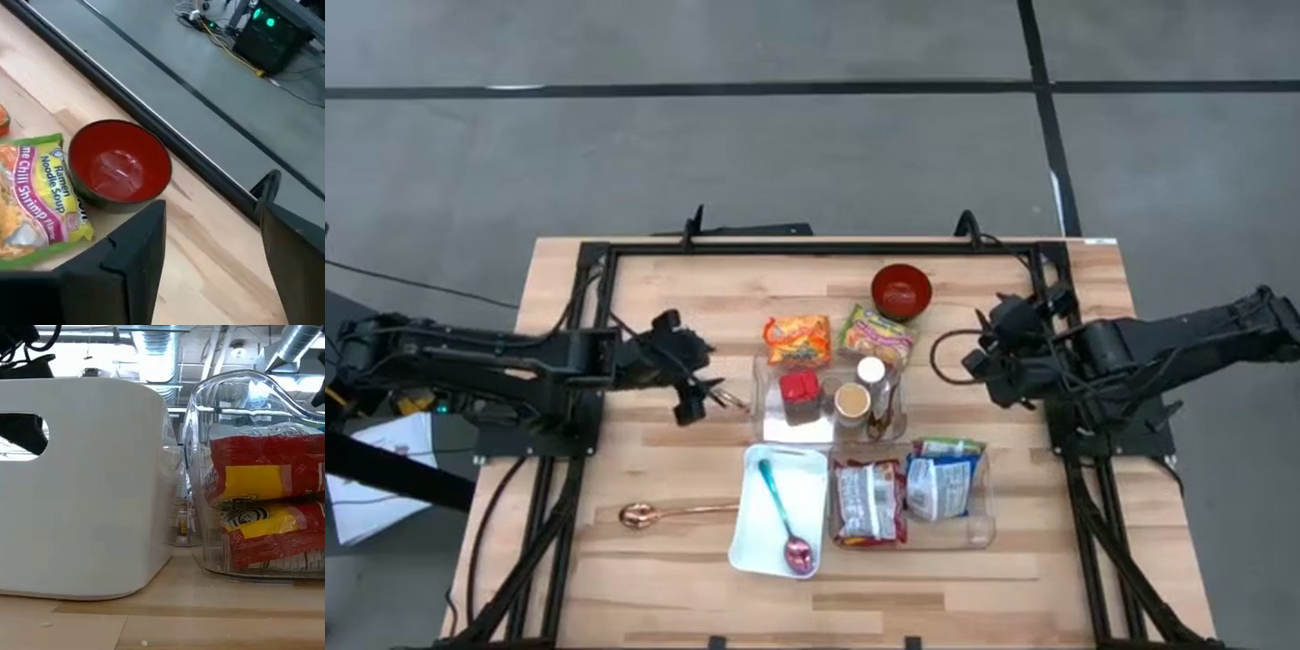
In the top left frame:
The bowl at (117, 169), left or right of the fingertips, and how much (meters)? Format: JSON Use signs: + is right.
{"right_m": -0.094}
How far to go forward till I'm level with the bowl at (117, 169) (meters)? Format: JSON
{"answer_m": 0.229}
